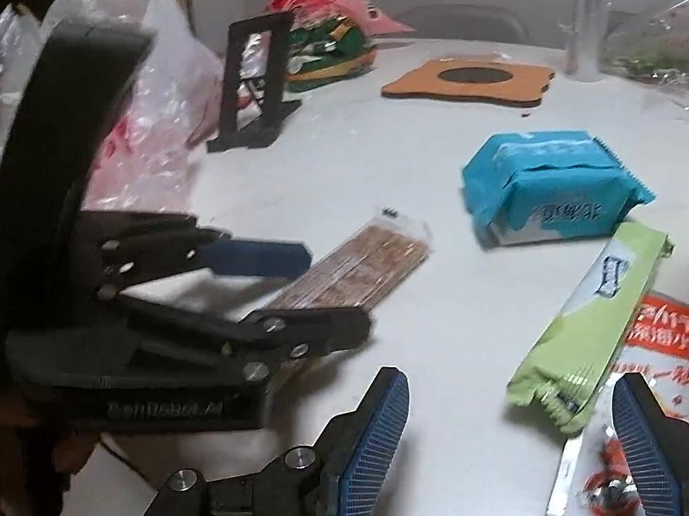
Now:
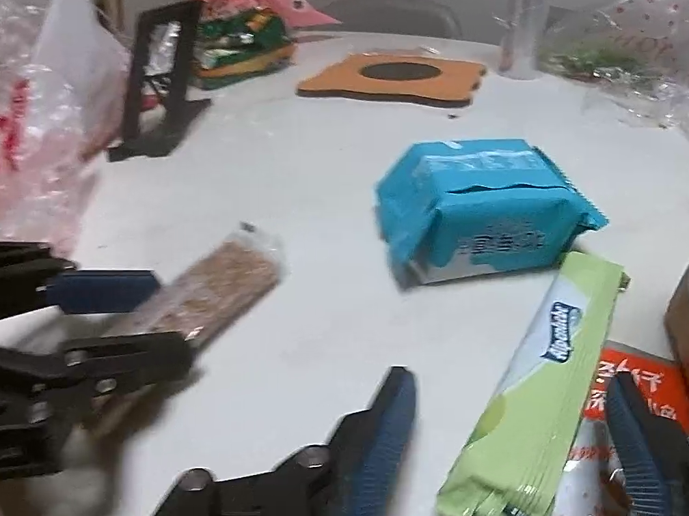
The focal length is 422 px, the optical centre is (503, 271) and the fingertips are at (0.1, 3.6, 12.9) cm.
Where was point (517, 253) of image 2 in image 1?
[579, 221]
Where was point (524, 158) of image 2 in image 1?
[585, 145]
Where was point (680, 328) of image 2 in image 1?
out of view
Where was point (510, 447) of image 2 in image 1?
[565, 353]
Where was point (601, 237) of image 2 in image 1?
[650, 211]
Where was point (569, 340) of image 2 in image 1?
[616, 282]
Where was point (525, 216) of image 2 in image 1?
[584, 190]
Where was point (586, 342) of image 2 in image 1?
[630, 285]
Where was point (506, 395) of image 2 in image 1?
[565, 317]
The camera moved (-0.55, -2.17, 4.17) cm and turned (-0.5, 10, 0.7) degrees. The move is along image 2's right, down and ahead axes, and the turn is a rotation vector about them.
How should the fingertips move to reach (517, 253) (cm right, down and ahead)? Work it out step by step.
Match in image 1: (579, 221)
Lens distortion: small
Without the rotation = (579, 221) rotated by (0.5, -10, -0.7) degrees = (504, 218)
Disparity in y = 218 − 253 = -35 px
Pixels from centre = 218 − 271 = -53 px
Depth = (focal length × move down − pixels from centre × move ahead) / disparity = (422 × (-2.17) − (-53) × 4.17) / (-35) = (-915.74 − (-221.01)) / (-35) = -694.73 / (-35) = 19.8 cm
Right of the camera = (x − centre x) × depth / focal length = (517 − 503) × 19.8 / 422 = 0.7 cm
Down from the camera = (y − centre y) × depth / focal length = (253 − 271) × 19.8 / 422 = -0.8 cm
Offset = (right, down, depth) − fingertips = (0.7, -0.8, 19.8) − (0.1, 3.6, 12.9) = (0.6, -4.4, 6.9) cm
If I closed now, would that point be between the fingertips? no
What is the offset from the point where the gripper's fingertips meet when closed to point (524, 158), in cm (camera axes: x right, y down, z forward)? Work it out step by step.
Match in image 1: (585, 145)
Lens distortion: too large to triangulate
Depth ≈ 20.9 cm
Right of the camera ≈ 1.1 cm
Down from the camera ≈ -5.8 cm
Offset = (right, down, depth) − fingertips = (1.1, -5.8, 20.9) − (0.1, 3.6, 12.9) = (1.0, -9.4, 8.0) cm
If I closed now, would that point be between the fingertips? no
